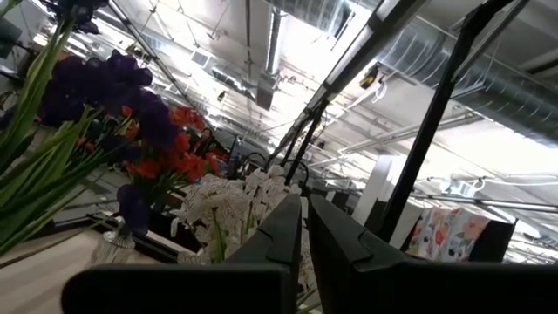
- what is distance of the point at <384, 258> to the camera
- I'd say 6 cm.
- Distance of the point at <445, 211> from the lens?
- Close to 300 cm.
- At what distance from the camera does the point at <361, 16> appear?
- About 218 cm from the camera.
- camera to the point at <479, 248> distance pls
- The camera is 239 cm from the point at <479, 248>.
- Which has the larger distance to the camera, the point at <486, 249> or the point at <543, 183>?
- It's the point at <543, 183>.
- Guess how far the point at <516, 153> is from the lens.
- 338 cm, roughly.
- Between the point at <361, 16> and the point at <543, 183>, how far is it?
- Best guess: 341 cm.
